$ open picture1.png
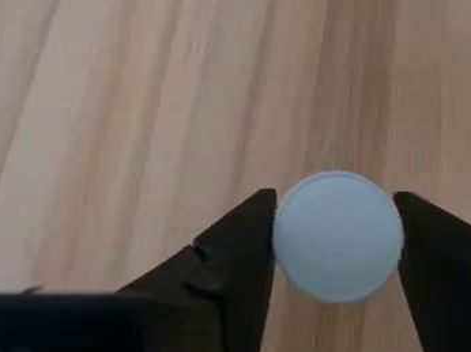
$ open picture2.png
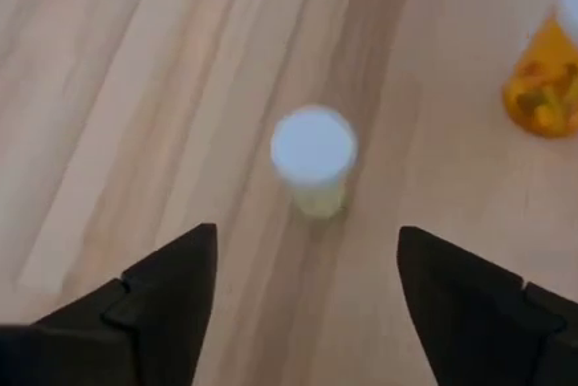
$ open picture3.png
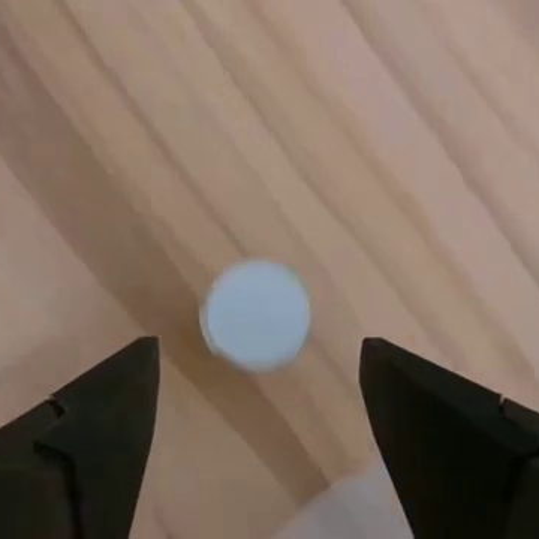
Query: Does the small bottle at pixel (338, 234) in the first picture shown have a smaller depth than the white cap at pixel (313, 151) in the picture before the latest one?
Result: Yes
